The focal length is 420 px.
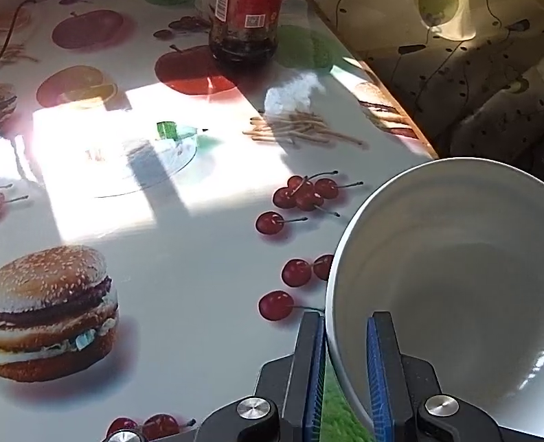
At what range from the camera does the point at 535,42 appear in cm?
44.1

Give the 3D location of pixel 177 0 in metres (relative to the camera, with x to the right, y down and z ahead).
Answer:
(-0.121, -0.258, 0.443)

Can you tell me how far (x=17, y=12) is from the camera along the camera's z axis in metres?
0.41

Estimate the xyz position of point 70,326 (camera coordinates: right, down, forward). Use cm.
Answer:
(-11.7, 5.9, 21.6)

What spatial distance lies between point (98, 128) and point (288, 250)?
0.18 m

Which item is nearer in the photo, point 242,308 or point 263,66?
point 242,308

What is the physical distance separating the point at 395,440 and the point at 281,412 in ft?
0.08

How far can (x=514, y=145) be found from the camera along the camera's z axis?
1.569ft

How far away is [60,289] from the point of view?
0.750 feet

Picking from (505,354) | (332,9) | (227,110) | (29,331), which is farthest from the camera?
(332,9)

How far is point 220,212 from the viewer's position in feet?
0.90

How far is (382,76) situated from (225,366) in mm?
424

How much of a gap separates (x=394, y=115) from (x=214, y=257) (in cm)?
20.7

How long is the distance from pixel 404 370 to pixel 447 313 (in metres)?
0.07

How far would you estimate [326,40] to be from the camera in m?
0.42

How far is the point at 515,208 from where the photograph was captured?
5.55 inches

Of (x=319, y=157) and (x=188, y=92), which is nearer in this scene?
(x=319, y=157)

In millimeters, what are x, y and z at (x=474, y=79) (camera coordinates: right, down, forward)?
(254, -183, 473)

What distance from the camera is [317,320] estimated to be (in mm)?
113

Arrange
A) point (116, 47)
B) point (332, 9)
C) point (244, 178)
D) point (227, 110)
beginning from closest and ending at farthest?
point (244, 178)
point (227, 110)
point (116, 47)
point (332, 9)

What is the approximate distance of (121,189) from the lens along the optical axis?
0.28 meters

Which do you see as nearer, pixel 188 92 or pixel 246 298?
pixel 246 298

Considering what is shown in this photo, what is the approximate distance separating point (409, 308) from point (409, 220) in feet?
0.11
